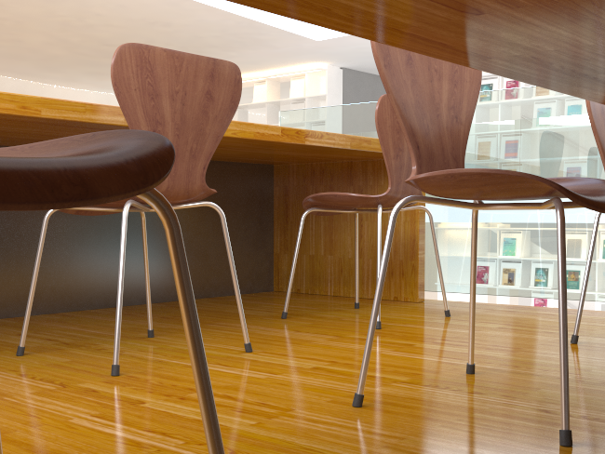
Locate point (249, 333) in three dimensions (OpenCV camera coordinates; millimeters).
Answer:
(-148, 300, 2312)

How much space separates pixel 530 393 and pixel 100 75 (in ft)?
36.0

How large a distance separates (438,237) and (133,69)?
1.83m

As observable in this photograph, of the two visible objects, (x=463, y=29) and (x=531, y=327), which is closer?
(x=463, y=29)

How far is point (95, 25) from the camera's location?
9186mm

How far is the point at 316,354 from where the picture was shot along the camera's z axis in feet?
6.44

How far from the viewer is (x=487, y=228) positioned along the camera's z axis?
10.4 feet

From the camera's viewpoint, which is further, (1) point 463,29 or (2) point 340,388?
(2) point 340,388

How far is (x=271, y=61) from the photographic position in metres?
10.8

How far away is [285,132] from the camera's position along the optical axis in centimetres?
256

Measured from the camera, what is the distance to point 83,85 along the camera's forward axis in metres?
12.4

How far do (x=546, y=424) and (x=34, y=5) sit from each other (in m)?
8.28

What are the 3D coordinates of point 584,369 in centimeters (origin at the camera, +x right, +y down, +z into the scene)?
(60, 31, 182)

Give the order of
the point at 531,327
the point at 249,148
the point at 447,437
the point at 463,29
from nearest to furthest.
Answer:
the point at 463,29 → the point at 447,437 → the point at 531,327 → the point at 249,148

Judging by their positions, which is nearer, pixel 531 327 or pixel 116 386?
pixel 116 386

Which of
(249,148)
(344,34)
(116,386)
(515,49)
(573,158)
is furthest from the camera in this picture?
(344,34)

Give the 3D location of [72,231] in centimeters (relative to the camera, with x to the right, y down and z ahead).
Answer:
(-79, 1, 280)

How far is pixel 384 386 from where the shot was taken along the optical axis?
161cm

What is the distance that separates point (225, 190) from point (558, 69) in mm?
2194

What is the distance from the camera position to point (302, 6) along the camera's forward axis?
2.98 feet

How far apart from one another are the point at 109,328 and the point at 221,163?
1.16 m

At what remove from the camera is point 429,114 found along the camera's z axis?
5.11 ft

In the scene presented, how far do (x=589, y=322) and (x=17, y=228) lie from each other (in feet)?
6.05
